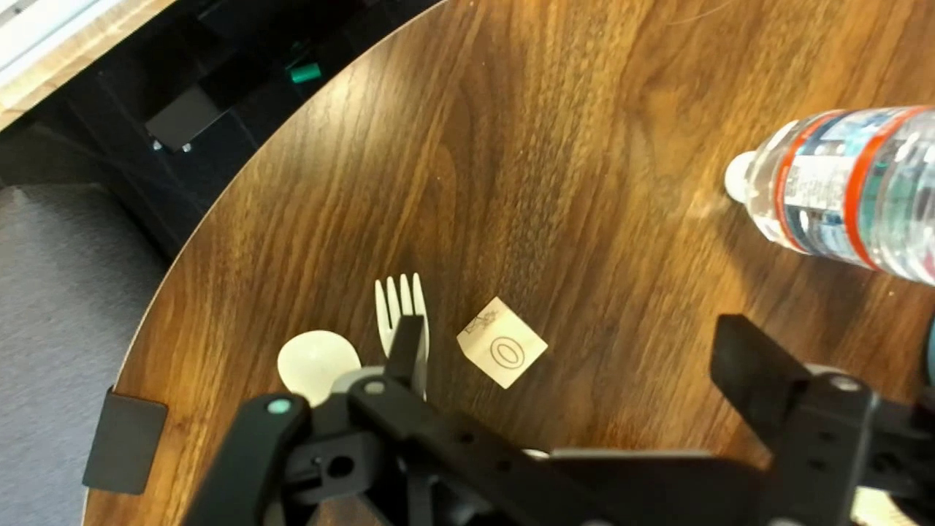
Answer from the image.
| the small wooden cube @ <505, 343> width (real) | 1.4 inches. |
